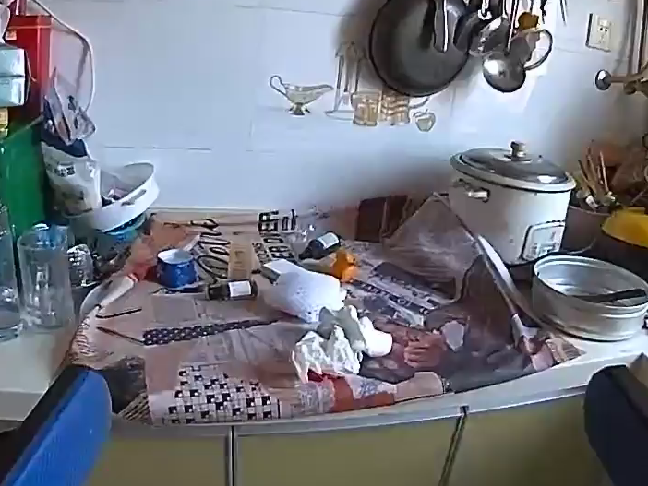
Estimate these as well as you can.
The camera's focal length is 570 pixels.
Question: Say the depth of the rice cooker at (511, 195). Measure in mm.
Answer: 959 mm.

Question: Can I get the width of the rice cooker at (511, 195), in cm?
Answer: 24.0 cm.

